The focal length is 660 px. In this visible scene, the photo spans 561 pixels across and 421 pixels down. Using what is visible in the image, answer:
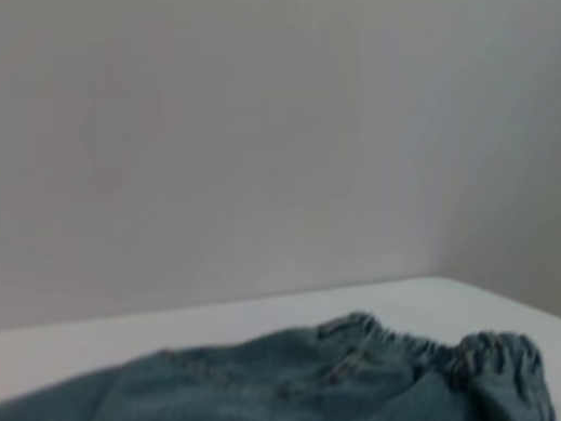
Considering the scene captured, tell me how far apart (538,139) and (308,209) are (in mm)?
352

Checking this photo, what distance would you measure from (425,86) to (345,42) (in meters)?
0.114

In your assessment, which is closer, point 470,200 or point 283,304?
point 283,304

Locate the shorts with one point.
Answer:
[271,416]

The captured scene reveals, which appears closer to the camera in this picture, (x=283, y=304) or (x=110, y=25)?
(x=110, y=25)

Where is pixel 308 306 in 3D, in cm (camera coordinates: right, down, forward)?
(2.3, 8.1, 55.0)

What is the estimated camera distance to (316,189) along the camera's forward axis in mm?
569

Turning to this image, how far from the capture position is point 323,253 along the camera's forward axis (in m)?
0.596

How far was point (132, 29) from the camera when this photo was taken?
0.422 metres

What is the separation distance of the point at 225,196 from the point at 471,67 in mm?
303

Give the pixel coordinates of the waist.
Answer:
(433,353)

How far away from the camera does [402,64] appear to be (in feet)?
1.955

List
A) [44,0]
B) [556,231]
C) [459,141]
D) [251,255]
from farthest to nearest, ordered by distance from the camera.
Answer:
1. [556,231]
2. [459,141]
3. [251,255]
4. [44,0]

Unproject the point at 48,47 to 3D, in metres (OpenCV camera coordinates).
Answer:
(-0.137, -0.096, 0.388)

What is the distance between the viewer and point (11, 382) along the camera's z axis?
35.2cm

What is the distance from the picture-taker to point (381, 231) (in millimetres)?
640

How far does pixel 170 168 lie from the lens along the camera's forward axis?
46.6 centimetres

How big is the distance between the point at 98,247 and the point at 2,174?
0.083 meters

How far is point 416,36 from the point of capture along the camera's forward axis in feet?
1.959
